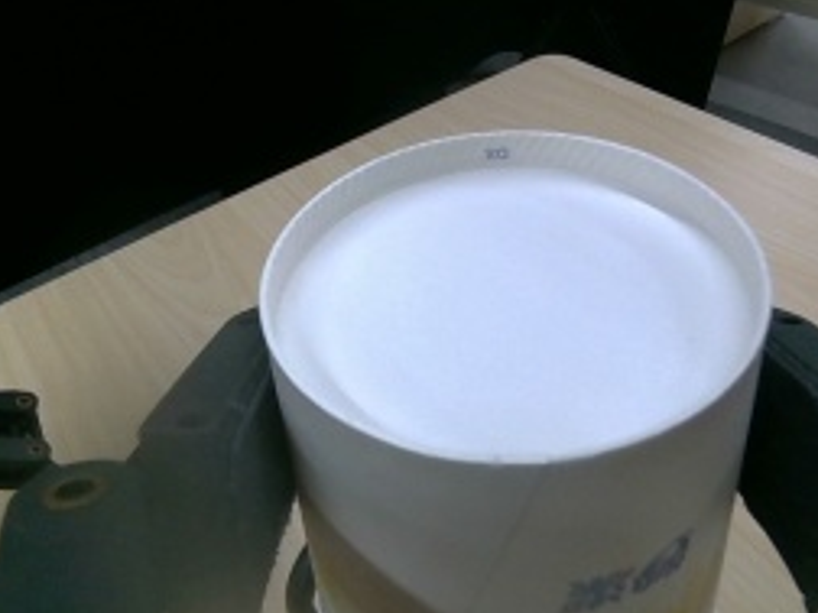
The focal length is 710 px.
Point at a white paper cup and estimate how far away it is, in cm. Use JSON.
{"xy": [514, 287], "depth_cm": 8.1}
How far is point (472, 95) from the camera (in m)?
0.555
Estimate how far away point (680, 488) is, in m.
0.069
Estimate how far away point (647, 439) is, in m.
0.063
